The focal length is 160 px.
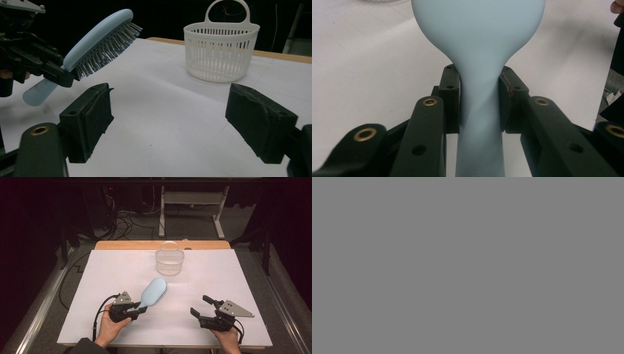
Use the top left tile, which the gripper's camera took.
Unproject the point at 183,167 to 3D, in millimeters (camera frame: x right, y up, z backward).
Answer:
(31, -87, -176)

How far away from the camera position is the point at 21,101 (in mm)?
337

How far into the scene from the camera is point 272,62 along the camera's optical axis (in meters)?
0.362

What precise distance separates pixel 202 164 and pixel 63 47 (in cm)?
117.2

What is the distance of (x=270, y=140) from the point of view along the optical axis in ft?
0.226

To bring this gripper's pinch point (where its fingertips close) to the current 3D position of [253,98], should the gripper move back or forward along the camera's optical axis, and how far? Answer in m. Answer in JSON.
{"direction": "back", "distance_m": 0.033}

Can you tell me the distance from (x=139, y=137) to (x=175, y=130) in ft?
0.167

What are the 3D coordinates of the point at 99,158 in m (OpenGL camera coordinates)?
(-0.070, -0.086, -0.197)

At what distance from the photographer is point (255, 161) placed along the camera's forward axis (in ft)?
0.565

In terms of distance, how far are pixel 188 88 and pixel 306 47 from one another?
1608 millimetres

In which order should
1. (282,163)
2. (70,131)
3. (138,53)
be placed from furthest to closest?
(138,53) → (282,163) → (70,131)

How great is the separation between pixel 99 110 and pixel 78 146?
0.020 meters

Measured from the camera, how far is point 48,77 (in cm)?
22.4

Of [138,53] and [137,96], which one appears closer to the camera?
[137,96]

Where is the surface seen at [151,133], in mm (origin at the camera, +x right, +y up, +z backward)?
(-6, -63, -222)

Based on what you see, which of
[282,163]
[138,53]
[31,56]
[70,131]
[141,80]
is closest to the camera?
[70,131]

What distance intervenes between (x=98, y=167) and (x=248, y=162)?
16.9 centimetres

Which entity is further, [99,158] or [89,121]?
[99,158]

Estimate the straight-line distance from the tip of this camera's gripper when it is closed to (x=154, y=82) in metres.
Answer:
0.235

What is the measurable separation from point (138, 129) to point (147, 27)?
4.815 feet

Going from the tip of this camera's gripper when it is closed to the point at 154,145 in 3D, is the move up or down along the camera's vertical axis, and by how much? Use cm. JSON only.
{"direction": "down", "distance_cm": 6.7}

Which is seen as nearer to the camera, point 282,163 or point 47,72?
point 282,163

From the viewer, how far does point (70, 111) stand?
6.6 centimetres

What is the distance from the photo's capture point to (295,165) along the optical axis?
0.208 feet

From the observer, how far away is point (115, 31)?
0.198 metres

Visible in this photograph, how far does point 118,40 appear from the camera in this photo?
0.681ft

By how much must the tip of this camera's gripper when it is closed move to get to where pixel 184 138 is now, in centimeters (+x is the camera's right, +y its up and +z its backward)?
(2.9, -5.9, -9.7)
